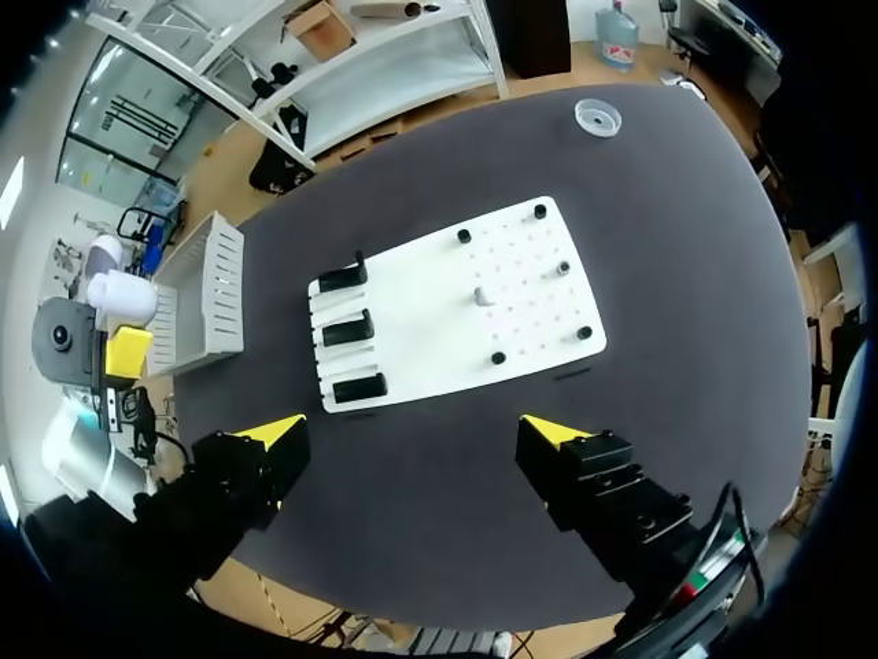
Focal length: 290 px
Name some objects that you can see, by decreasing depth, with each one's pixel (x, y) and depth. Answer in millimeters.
black bag: [275, 172], 1381 mm
white metal shelf: [364, 95], 1244 mm
white plastic basket: [198, 321], 463 mm
white plastic board: [506, 293], 258 mm

